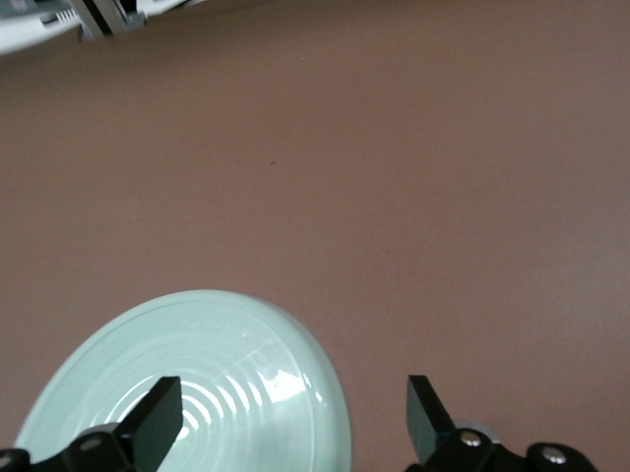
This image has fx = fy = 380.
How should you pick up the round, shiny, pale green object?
Take hold of it gently by the rim, because its smooth surface could slip.

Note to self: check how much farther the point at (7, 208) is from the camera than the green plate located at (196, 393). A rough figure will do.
I'd say 4 in.

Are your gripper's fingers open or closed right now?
Open

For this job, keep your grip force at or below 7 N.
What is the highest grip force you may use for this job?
The highest grip force I may use is 7 N.

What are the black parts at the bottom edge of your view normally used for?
Gripping and holding objects

